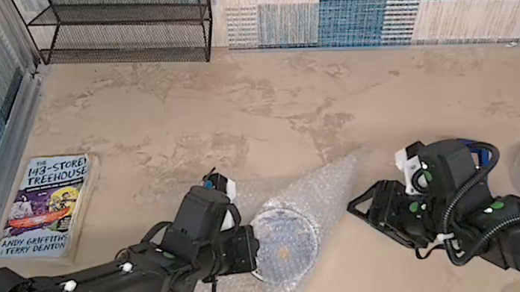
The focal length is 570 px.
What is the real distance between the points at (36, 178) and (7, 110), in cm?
25.3
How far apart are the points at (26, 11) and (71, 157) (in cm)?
34.9
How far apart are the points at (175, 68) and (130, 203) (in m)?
0.33
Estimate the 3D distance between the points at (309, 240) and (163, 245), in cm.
25.3
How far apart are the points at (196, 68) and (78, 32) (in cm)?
26.2
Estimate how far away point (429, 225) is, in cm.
75.8
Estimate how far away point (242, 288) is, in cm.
90.0
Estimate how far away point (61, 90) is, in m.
1.16
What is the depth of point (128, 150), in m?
1.08
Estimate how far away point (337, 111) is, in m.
1.13
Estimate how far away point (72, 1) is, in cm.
116.1
